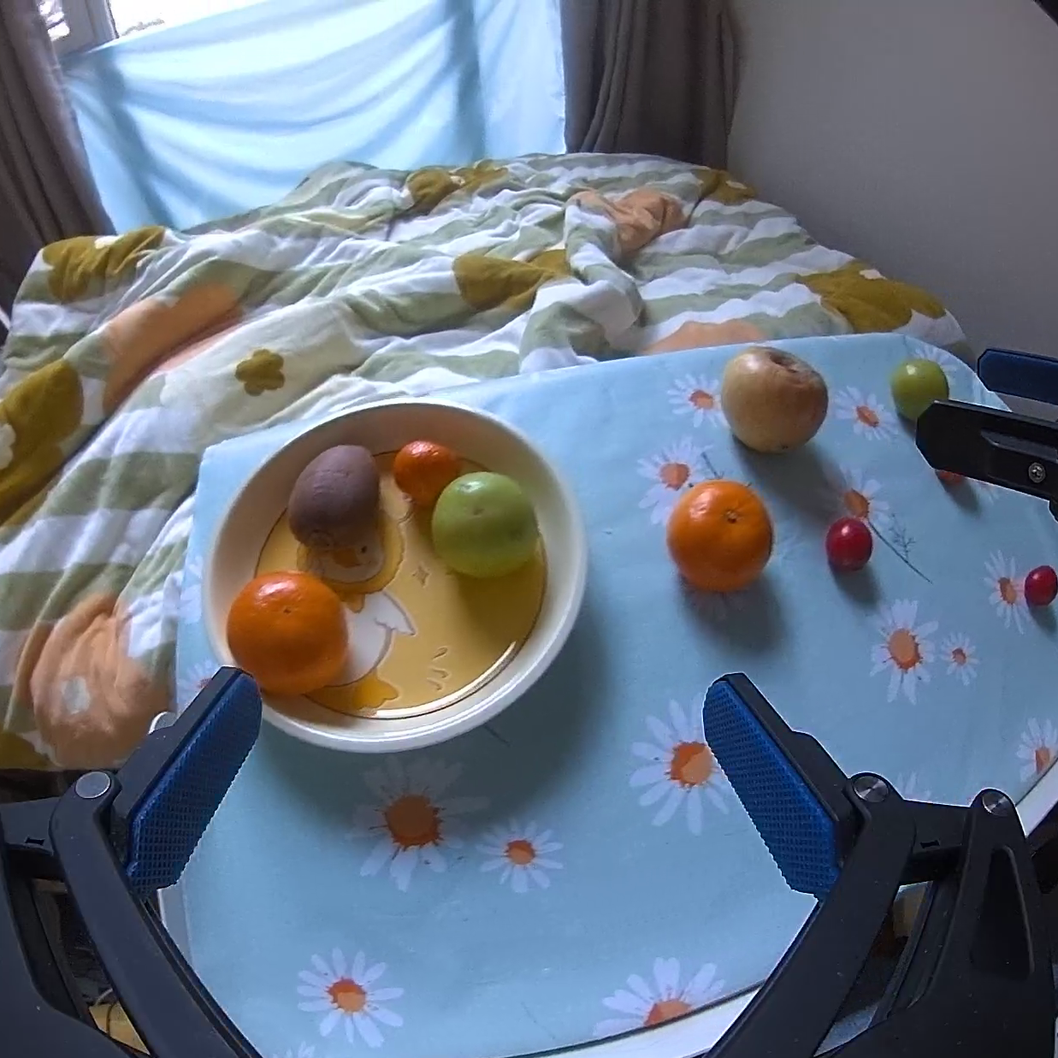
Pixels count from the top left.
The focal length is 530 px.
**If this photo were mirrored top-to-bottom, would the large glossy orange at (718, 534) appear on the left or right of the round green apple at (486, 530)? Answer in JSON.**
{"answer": "right"}

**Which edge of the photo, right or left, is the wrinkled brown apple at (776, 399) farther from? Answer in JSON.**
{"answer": "left"}

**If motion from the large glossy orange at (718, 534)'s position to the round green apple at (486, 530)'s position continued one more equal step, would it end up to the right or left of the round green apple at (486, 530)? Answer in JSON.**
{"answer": "left"}

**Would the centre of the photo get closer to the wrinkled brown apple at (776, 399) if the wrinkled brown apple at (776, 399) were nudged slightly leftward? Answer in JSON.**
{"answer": "yes"}

